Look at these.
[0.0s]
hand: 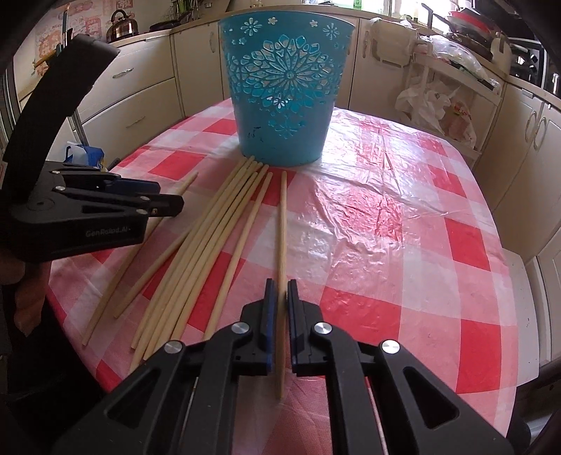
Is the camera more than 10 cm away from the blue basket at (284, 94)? yes
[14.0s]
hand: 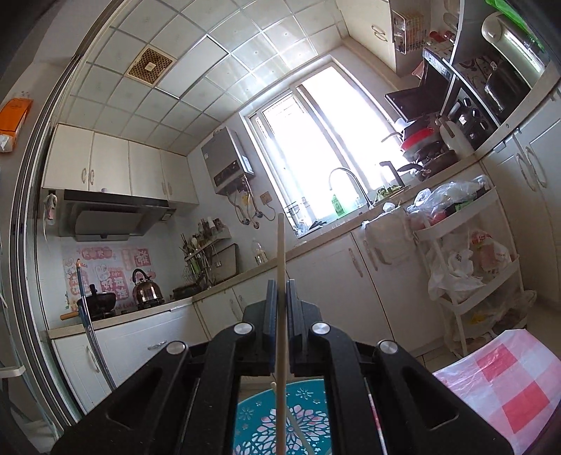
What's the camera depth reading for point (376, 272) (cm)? roughly 87.3 cm
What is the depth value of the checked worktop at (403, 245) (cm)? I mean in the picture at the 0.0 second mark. roughly 15.5 cm
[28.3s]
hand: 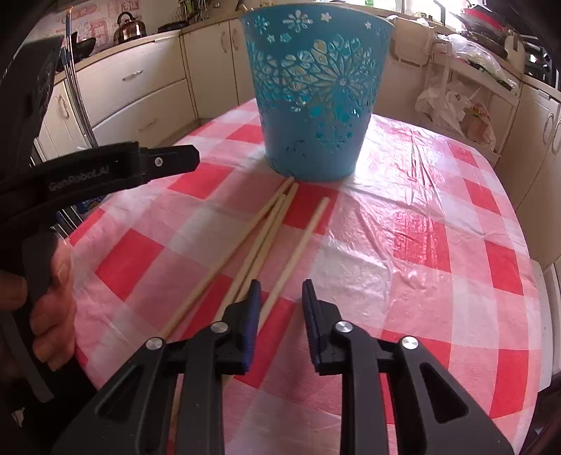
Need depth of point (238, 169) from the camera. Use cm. roughly 21.8 cm
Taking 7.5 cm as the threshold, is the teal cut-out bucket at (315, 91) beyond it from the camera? yes
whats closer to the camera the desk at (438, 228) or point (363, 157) the desk at (438, 228)
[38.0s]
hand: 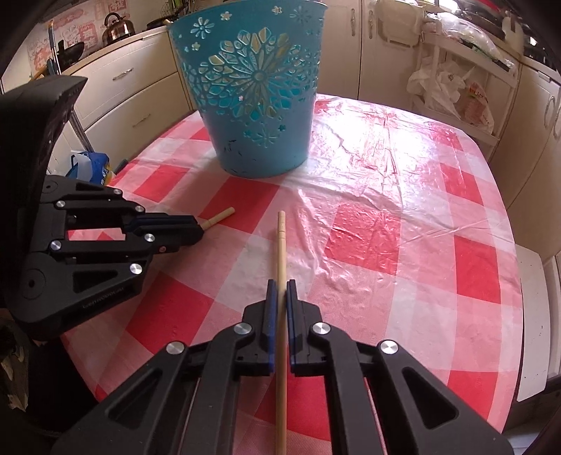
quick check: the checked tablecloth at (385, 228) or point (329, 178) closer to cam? the checked tablecloth at (385, 228)
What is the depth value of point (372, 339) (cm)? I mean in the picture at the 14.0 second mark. roughly 87.4 cm
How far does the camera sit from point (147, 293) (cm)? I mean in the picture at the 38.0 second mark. roughly 13.7 cm
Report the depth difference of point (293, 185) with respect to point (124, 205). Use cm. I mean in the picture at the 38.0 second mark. roughly 7.0 cm
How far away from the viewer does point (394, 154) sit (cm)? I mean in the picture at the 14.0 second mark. roughly 134.3 cm
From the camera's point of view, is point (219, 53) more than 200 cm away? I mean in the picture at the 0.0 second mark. no
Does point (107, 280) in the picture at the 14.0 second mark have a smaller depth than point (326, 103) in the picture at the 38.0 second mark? no
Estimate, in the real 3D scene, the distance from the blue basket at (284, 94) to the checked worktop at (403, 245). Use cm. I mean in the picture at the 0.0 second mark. roughly 16.2 cm
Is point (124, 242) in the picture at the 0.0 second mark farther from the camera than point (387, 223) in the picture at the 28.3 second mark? no
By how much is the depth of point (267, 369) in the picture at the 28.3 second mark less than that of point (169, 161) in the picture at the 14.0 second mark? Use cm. 180.3 cm
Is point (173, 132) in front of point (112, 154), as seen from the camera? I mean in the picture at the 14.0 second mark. no
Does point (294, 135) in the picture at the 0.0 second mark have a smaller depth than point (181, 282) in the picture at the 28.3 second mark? no
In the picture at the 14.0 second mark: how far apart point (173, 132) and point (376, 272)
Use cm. roughly 208.2 cm
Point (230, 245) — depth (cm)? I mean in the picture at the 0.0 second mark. roughly 15.4 cm
